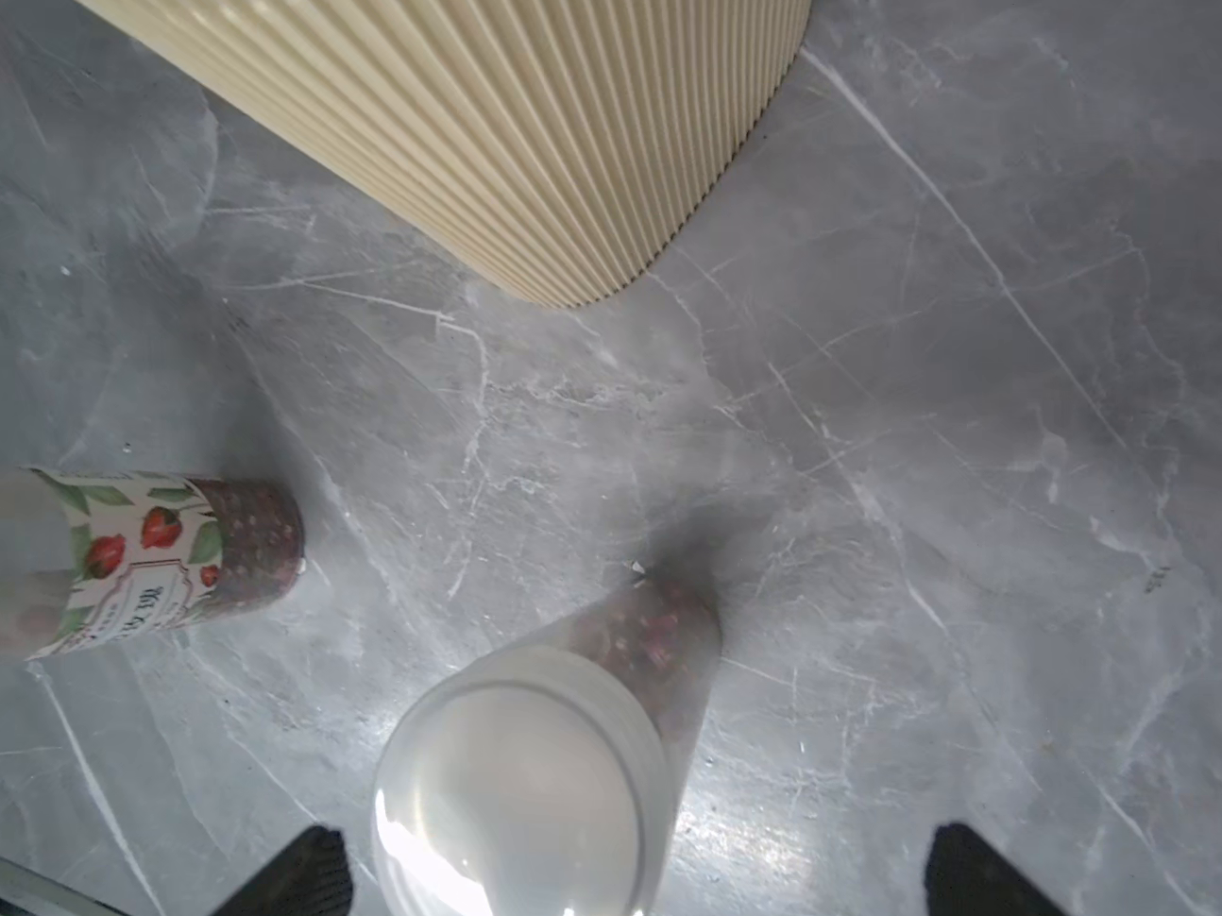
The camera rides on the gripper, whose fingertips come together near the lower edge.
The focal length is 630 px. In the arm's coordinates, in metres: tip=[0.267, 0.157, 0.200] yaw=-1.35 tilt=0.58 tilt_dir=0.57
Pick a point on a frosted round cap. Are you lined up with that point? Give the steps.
Frosted round cap: pixel (523, 779)
Where the gripper would land: (650, 799)
Error right in the picture: about -0.023 m
Error up in the picture: about 0.004 m
Picture right, in the arm's axes = (cos(yaw), sin(yaw)) = (cos(-1.35), sin(-1.35)) = (0.219, -0.976)
Picture up, in the arm's axes = (-sin(yaw), cos(yaw)) = (0.976, 0.219)
Move = error right * picture right + error up * picture up = -0.023 * (0.219, -0.976) + 0.004 * (0.976, 0.219) = (-0.001, 0.023) m
Goal = tip + move = (0.267, 0.157) + (-0.001, 0.023) = (0.266, 0.180) m
Distance to move = sqrt((-0.001)^2 + 0.023^2) = 0.023 m
Lined up (within 0.02 m)? 0.023 >= 0.02, so no
